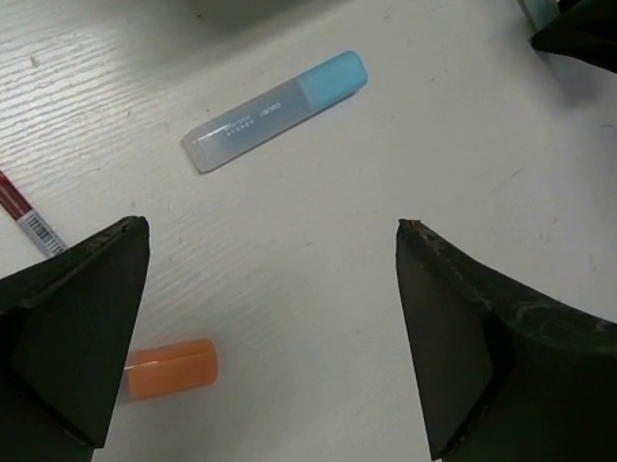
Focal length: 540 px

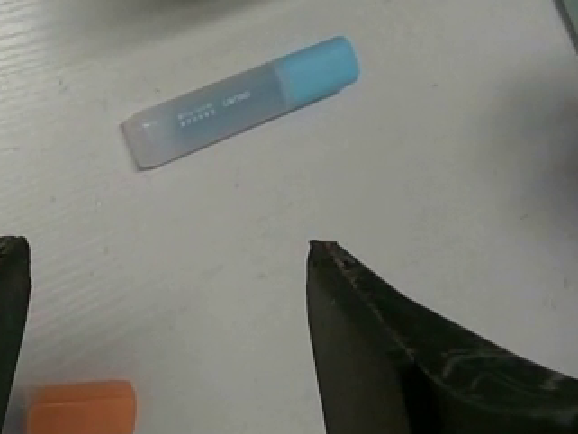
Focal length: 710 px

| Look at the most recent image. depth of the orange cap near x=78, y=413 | 27.2 centimeters |
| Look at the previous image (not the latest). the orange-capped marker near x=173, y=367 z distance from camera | 26.3 centimeters |
